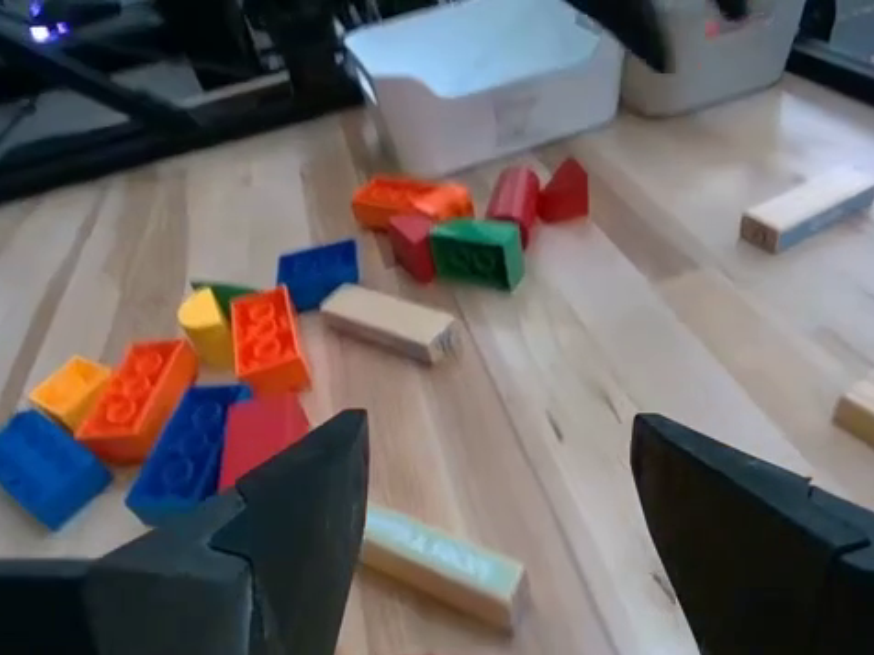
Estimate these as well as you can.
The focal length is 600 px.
1. Does the right side of the frame lie nearer to the orange brick at pixel (153, 377) than the left side does?
(a) no
(b) yes
a
2. If you index the photo as a matrix with rows counted from the top, does the orange brick at pixel (153, 377) sit in an earlier row than the red block at pixel (564, 193)?
(a) yes
(b) no
b
3. If we cropped this photo down to only its left half, would the orange brick at pixel (153, 377) still be in it?
(a) no
(b) yes
b
4. Would a rule saying the gripper must be to the left of the red block at pixel (564, 193), in the camera's view, be satisfied?
(a) no
(b) yes
b
